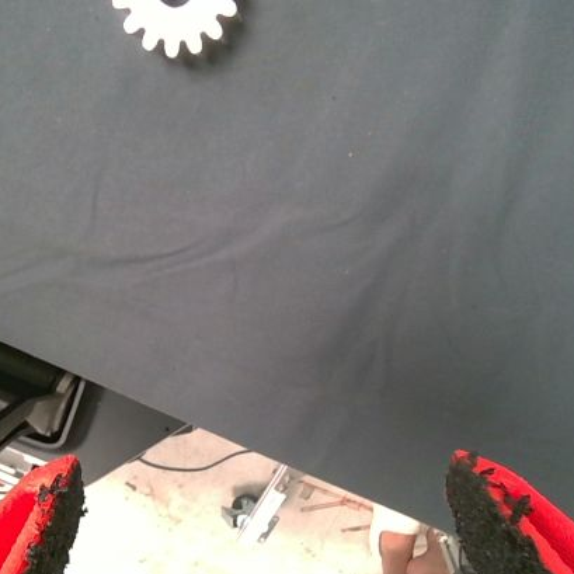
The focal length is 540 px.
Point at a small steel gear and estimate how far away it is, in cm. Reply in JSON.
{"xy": [177, 21], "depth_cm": 21.3}
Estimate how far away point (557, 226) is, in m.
0.242
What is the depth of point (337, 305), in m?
0.270
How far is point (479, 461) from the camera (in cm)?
8.6
